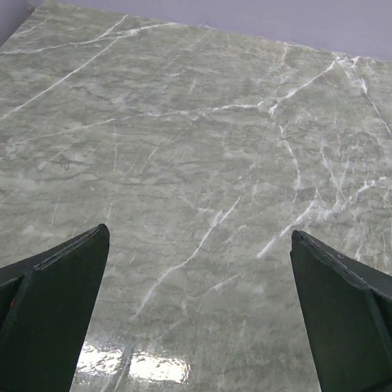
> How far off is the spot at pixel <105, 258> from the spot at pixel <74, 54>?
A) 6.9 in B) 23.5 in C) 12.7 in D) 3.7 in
C
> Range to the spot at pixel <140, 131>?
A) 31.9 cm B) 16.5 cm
A
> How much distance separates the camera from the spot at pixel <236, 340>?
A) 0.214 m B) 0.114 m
A
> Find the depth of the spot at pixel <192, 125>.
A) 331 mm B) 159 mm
A
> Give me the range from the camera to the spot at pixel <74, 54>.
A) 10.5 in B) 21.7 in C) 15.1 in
C
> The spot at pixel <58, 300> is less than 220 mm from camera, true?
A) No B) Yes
B
